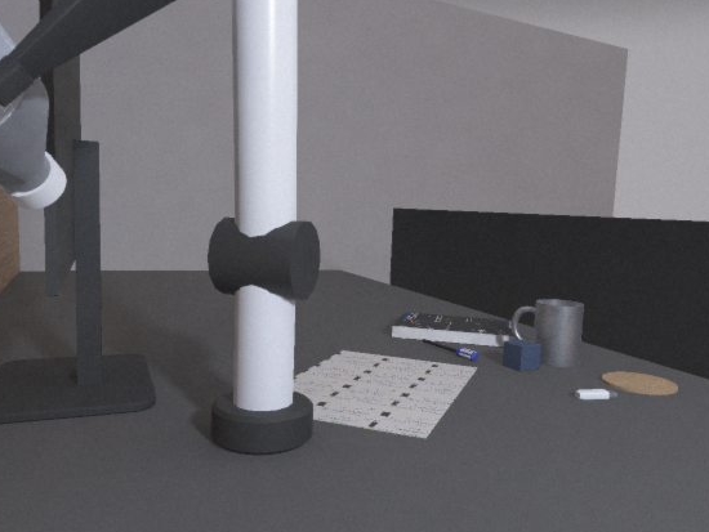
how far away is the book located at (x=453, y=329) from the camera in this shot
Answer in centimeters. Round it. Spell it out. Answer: One hundred three centimetres.
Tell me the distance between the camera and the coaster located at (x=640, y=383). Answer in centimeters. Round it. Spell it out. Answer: Eighty centimetres.
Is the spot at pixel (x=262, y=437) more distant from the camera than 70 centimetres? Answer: No.
